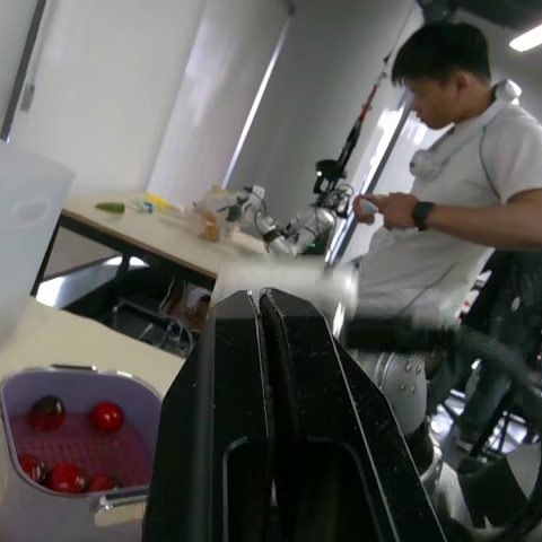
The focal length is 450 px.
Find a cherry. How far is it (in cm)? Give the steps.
Location: (46, 417)
Endpoints: (46, 396), (46, 430)
Size in pixels = 430 - 396 = 34 px
Physical size ≈ 2.9 cm
Depth = focal length × physical size / size in pixels = 450 × 2.9 / 34 = 38.4 cm
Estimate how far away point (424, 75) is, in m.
0.982
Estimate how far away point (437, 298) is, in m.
1.046
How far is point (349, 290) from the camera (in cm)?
13.5
